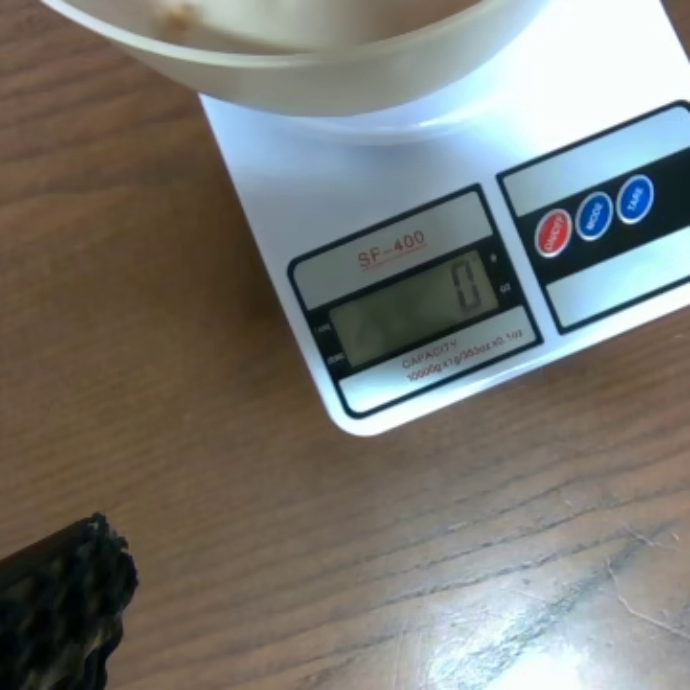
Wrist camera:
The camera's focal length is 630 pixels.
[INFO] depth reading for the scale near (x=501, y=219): 8 inches.
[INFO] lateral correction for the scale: Right.
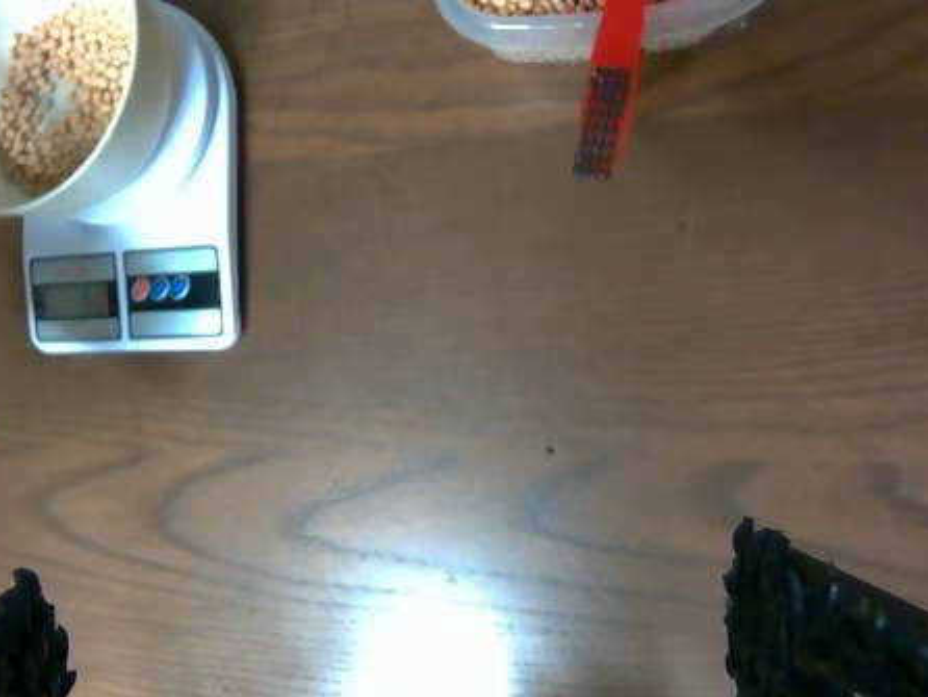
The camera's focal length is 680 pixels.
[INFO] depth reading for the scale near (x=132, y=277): 17 inches.
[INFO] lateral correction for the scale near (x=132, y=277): Left.
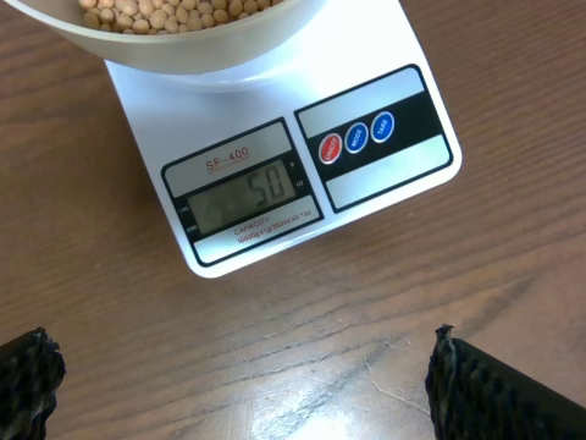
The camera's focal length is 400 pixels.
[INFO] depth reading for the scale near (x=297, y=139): 8 inches.
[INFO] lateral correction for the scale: Right.
